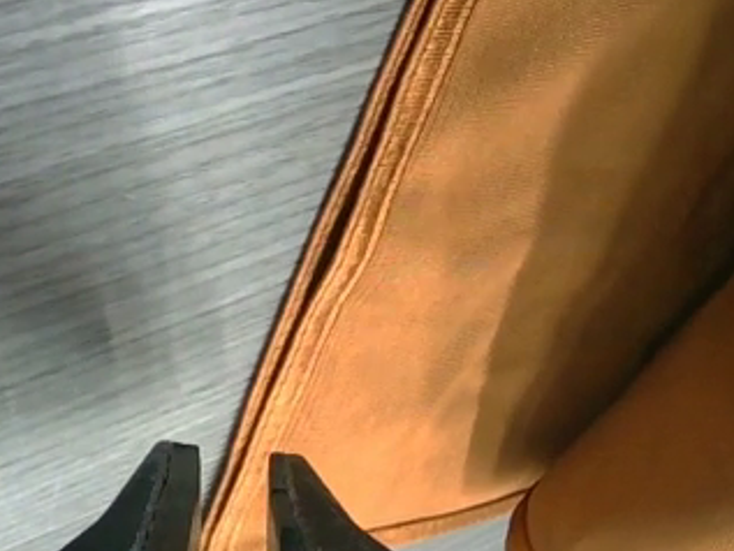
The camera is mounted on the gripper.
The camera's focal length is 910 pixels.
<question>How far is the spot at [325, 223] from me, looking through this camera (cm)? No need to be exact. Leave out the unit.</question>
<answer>16</answer>
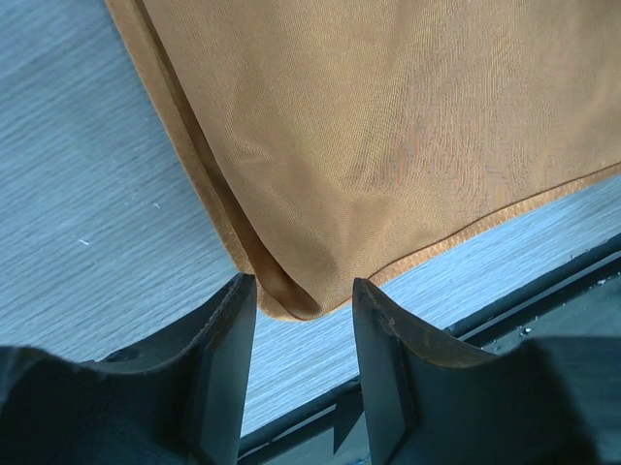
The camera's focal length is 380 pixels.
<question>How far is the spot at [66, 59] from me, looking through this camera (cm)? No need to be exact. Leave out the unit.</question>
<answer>13</answer>
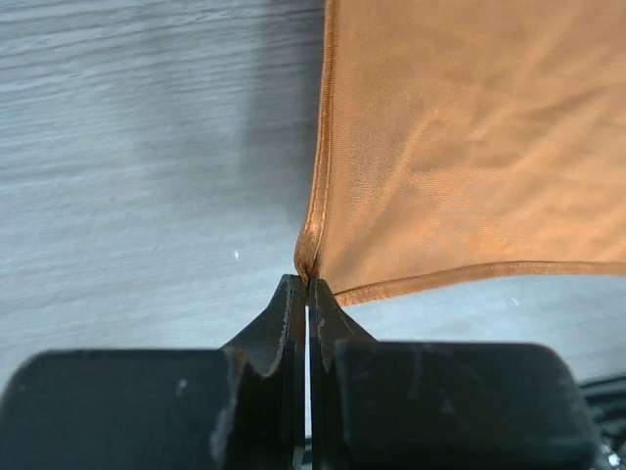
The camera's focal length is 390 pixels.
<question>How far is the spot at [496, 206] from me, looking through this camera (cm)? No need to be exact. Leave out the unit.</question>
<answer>20</answer>
